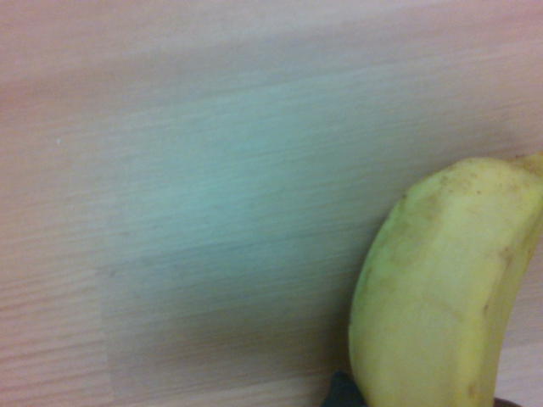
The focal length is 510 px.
Operator: what is distance of the spot at pixel <186, 80> to the camera
Robot: about 16.7 cm
Operator: How far into the scene is the spot at pixel <534, 107>, counting from the camera?
Robot: about 16.6 cm
Operator: Does the gap between the lens and the spot at pixel <506, 131> exceed 24 cm?
Robot: no
Operator: Can you tell if the spot at pixel <339, 326> is more than 6.7 cm away from the camera?
Robot: yes
Operator: What distance separates the spot at pixel <145, 50> from the camera?
Robot: about 16.7 cm
Operator: Depth reading at the spot at pixel <131, 67>?
Robot: about 16.7 cm
Operator: Please tell me the depth of the spot at pixel <230, 153> as seen from the camera.
Robot: about 16.7 cm
